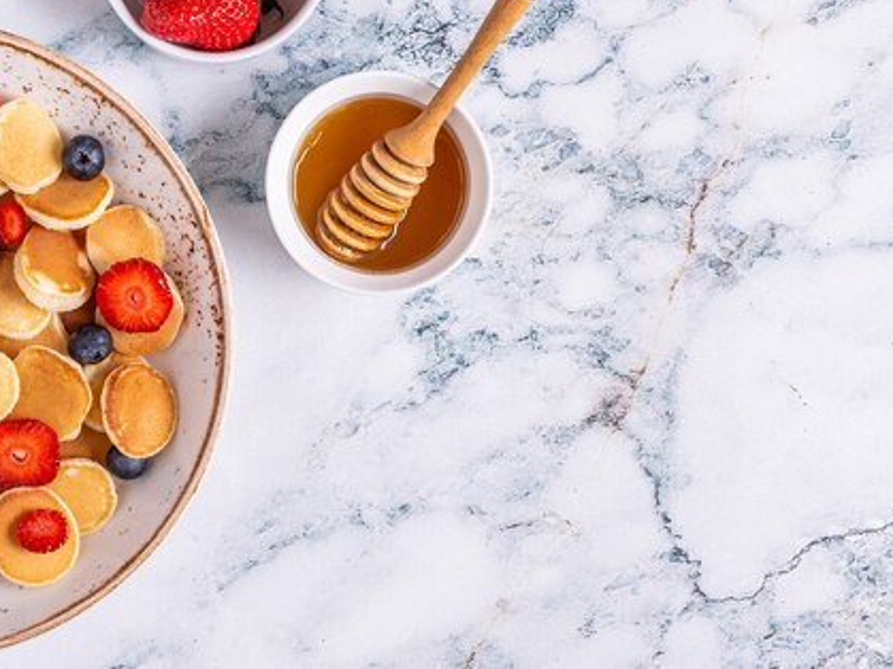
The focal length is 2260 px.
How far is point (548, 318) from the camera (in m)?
0.881
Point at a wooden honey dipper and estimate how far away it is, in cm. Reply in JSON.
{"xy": [414, 141], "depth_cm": 81.7}
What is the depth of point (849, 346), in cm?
89.4
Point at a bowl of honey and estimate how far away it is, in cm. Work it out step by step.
Location: (342, 148)
Edges: (282, 124), (474, 243)
Size in the image = √((474 - 282)² + (243 - 124)²) = 226 px
True size ≈ 8.5 cm
Distance from the camera = focal length · true size / size in the image = 2260 · 8.5 / 226 = 85.0 cm
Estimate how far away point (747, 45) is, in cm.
87.8
